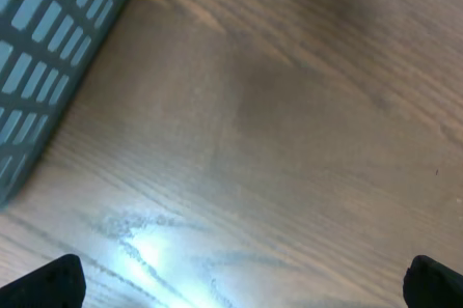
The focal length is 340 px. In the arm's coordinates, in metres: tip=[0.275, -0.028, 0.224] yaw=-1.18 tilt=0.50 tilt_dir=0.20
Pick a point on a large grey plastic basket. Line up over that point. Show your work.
Large grey plastic basket: pixel (8, 24)
Going straight down, the gripper lands at: (217, 197)
Offset right in the picture ≈ -0.115 m
Offset up in the picture ≈ 0.105 m
Picture right, in the arm's axes = (cos(yaw), sin(yaw)) = (cos(-1.18), sin(-1.18)) = (0.381, -0.925)
Picture up, in the arm's axes = (-sin(yaw), cos(yaw)) = (0.925, 0.381)
Move = offset right · picture right + offset up · picture up = -0.115 · (0.381, -0.925) + 0.105 · (0.925, 0.381) = (0.053, 0.146) m
New position = tip + move = (0.275, -0.028) + (0.053, 0.146) = (0.328, 0.118) m
Distance to move = √(0.053² + 0.146²) = 0.155 m
Lined up before moving (within 0.02 m)? 0.155 ≥ 0.02, so no
